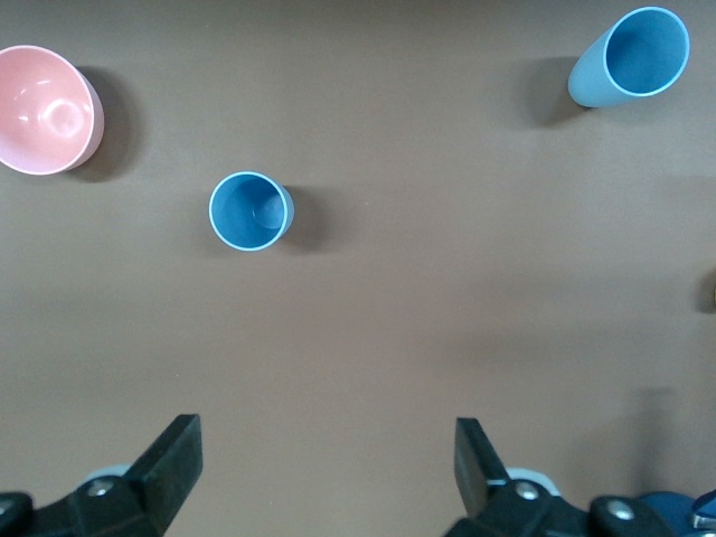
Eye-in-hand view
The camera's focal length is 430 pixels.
* **point (301,425) distance from viewpoint:** 582 millimeters
* **camera-to-point (8,329) distance:** 570 millimeters
* **point (141,436) depth from viewpoint:** 591 millimeters
